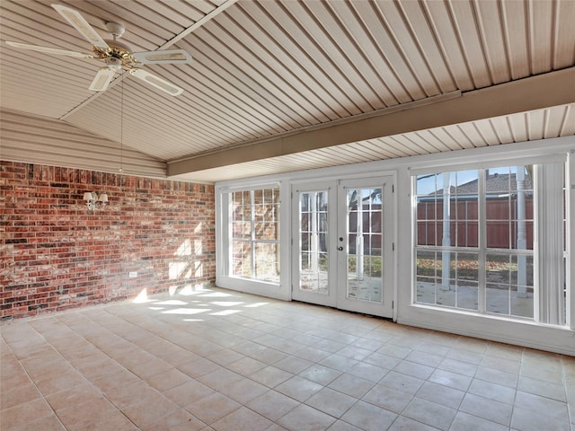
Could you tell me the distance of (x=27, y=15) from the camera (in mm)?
2725

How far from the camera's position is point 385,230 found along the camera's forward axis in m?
5.13

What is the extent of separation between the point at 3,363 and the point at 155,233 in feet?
11.0

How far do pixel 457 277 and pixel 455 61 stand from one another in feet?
10.1

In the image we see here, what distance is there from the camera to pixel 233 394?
2943 millimetres

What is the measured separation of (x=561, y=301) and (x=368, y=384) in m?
2.61

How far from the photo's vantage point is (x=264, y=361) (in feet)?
11.9

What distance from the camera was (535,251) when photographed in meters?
3.97

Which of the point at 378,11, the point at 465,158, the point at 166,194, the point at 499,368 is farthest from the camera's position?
the point at 166,194

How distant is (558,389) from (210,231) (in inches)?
259

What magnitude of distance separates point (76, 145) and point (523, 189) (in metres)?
6.91

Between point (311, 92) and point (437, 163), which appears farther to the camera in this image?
point (437, 163)

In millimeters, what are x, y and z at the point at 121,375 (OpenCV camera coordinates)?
(-1711, 1655, 3320)

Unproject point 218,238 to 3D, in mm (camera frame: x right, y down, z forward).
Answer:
(-1657, 552, 7758)

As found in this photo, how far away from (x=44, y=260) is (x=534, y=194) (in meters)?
7.22

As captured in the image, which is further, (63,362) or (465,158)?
(465,158)

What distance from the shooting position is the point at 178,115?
4547 mm

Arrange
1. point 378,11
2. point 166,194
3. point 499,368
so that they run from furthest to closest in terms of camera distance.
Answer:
point 166,194 > point 499,368 > point 378,11

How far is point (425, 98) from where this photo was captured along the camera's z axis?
332cm

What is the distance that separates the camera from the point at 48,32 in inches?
117

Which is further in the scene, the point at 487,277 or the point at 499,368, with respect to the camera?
the point at 487,277

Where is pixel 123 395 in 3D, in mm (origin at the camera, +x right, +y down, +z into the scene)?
(-1501, 1649, 2945)

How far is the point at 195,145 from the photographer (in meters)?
5.62
